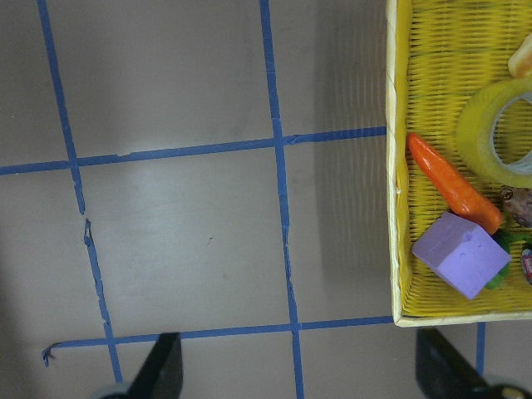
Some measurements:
What three-part shift, in the hand's frame, reaches the yellow basket located at (451, 49)?
A. right by 18 centimeters; down by 19 centimeters; forward by 27 centimeters B. left by 18 centimeters; up by 19 centimeters; forward by 27 centimeters C. right by 18 centimeters; up by 19 centimeters; forward by 27 centimeters D. left by 18 centimeters; down by 19 centimeters; forward by 27 centimeters
C
distance camera the tape located at (480, 114)
A. 39 centimeters B. 76 centimeters
A
Please give the horizontal and the vertical move that line up the jaws with the tape located at (480, 114).
A. right by 20 centimeters; down by 12 centimeters B. right by 20 centimeters; up by 12 centimeters C. left by 20 centimeters; down by 12 centimeters D. left by 20 centimeters; up by 12 centimeters
B
